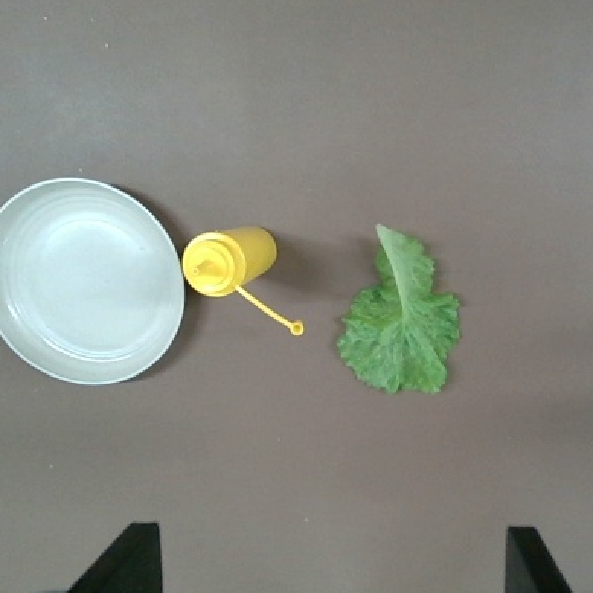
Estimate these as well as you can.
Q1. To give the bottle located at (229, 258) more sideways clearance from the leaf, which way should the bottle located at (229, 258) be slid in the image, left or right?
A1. Left

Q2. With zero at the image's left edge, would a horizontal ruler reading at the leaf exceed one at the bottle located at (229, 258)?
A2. Yes

